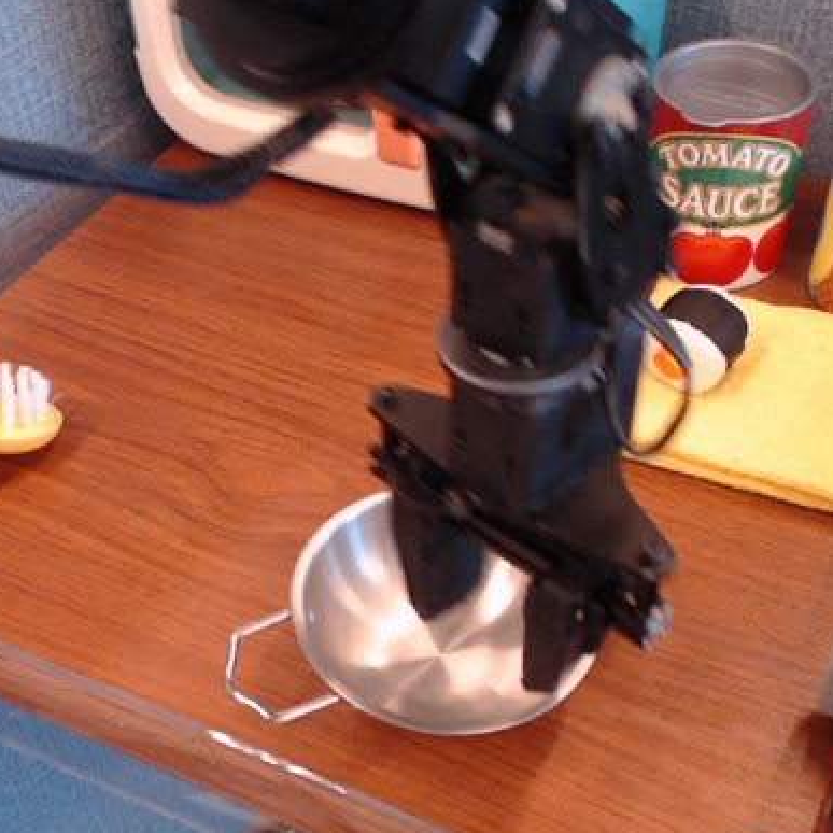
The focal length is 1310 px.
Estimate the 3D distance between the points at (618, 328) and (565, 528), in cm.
5.2
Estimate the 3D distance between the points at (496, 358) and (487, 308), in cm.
1.3
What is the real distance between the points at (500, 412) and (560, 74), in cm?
9.6
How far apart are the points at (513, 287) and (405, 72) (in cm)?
8.2
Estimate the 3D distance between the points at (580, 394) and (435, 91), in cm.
11.2
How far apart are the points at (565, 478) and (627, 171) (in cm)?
9.1
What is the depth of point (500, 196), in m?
0.292
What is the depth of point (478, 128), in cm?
23.1
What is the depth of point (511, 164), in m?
0.239
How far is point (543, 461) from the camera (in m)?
0.321
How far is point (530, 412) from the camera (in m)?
0.307
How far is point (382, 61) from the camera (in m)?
0.190
